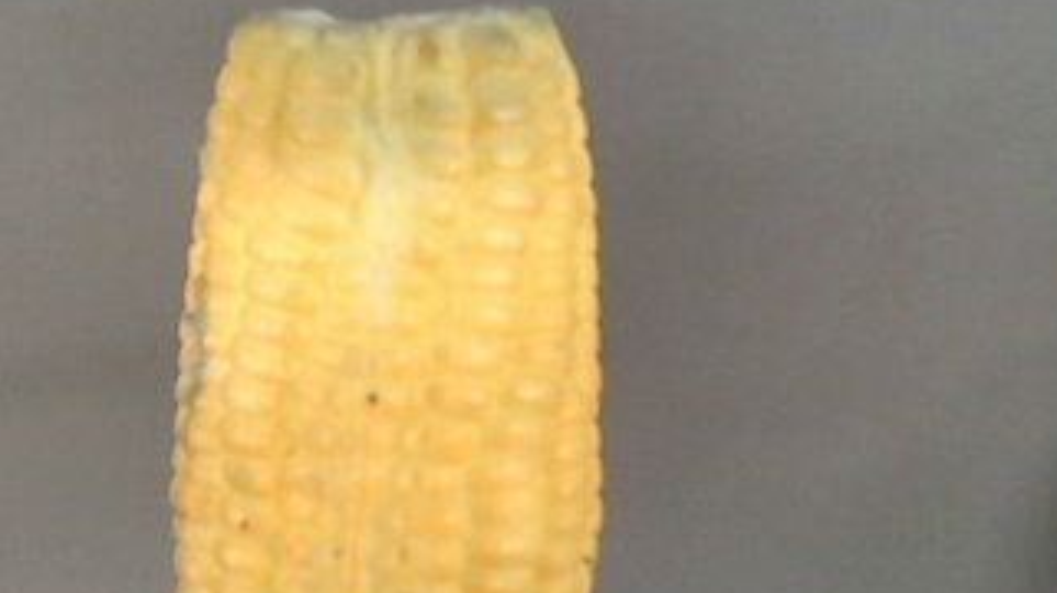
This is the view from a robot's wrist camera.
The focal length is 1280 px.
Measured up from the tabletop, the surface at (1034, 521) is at 0cm.
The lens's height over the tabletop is 34cm.
